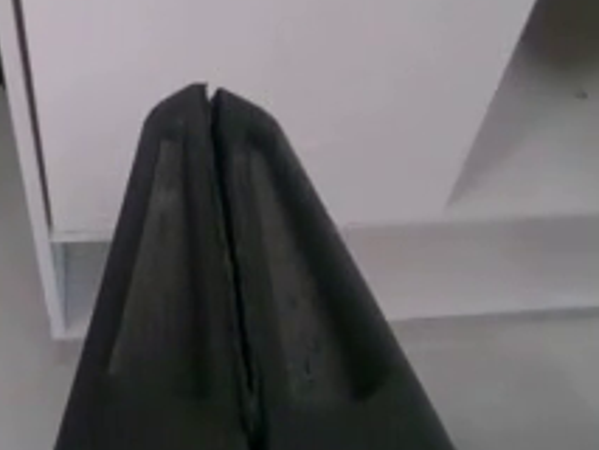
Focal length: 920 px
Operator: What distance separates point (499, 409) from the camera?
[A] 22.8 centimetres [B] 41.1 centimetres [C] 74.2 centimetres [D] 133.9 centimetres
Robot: C
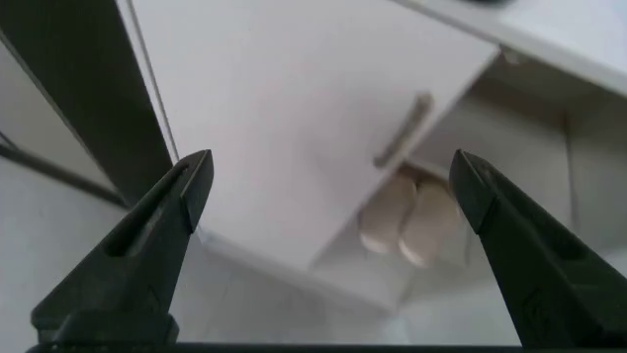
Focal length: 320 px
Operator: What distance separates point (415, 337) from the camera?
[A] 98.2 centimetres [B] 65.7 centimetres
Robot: B
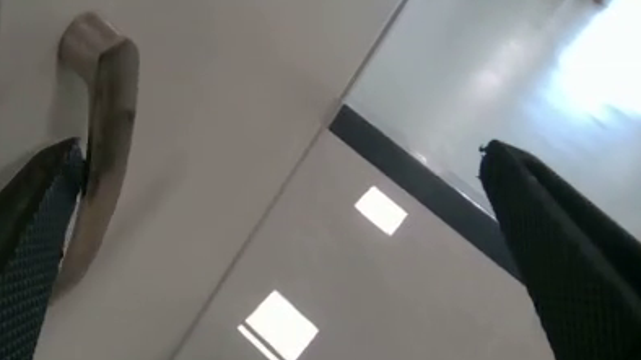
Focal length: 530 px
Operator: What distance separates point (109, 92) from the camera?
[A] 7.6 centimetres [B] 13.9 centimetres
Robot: B
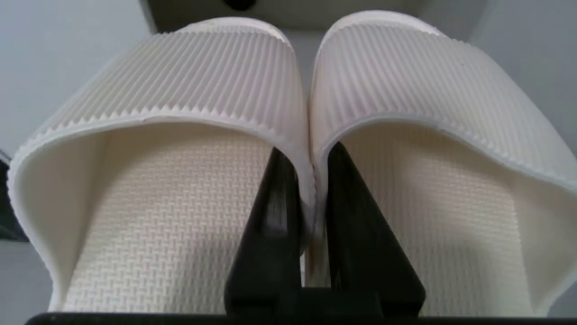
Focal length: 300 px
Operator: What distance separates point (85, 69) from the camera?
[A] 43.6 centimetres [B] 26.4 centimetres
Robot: B
